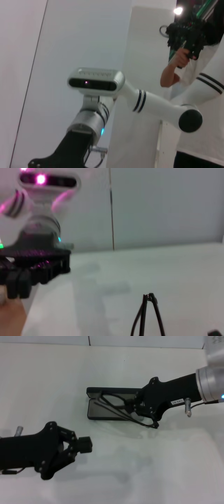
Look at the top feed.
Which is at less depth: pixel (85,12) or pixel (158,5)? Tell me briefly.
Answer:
Closer: pixel (85,12)
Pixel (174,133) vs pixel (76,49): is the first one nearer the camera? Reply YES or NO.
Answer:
NO
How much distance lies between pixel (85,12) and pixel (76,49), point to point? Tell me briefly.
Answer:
About 0.19 m, straight-line.
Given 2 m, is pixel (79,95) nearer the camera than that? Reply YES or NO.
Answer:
YES
